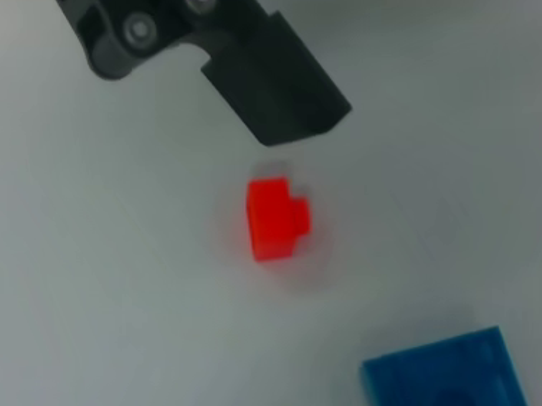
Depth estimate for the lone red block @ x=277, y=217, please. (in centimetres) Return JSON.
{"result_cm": 20.2}
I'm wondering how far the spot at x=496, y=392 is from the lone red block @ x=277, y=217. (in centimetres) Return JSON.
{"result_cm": 6.2}
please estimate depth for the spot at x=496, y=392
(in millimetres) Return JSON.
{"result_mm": 195}
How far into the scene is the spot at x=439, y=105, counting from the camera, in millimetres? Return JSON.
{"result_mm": 227}
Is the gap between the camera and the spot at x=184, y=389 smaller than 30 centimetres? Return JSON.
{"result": true}
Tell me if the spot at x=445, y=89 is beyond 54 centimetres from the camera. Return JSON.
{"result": false}
